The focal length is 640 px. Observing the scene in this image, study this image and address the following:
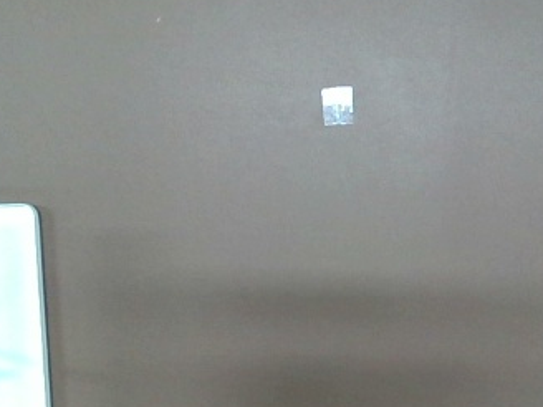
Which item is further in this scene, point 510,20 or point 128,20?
point 128,20

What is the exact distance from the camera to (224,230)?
0.55 metres

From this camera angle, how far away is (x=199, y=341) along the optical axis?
0.55 m

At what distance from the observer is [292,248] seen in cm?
53.8

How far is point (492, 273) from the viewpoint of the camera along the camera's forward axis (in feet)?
1.69

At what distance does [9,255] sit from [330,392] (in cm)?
29.5

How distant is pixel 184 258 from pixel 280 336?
0.341 feet

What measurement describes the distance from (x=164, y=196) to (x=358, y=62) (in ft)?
0.64

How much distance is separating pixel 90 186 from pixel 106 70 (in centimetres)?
9.7

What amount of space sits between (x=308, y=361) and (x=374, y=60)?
257mm

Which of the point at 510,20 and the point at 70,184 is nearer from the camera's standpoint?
the point at 510,20

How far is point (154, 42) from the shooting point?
54.6 centimetres

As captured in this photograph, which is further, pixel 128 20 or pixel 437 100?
pixel 128 20

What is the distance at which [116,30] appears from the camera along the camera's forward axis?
55.0 cm

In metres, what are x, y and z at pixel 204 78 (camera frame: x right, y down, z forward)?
(-0.054, -0.102, 0.541)

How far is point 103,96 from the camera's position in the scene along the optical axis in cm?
55.5

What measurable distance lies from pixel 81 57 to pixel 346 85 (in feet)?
0.72

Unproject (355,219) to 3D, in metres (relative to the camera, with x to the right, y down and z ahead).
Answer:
(0.070, 0.013, 0.529)

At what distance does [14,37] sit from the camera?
0.56 m

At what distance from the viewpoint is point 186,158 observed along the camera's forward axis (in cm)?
54.7

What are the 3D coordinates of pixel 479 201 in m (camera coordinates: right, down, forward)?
(0.171, -0.002, 0.513)
